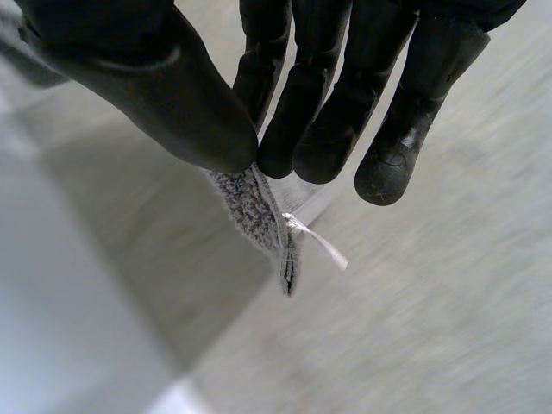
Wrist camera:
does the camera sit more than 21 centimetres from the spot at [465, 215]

Yes.

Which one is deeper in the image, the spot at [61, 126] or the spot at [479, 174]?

spot at [61, 126]

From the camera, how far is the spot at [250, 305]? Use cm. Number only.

54.0

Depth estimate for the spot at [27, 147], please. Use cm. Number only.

64.7

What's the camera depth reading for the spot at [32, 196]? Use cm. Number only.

55.7

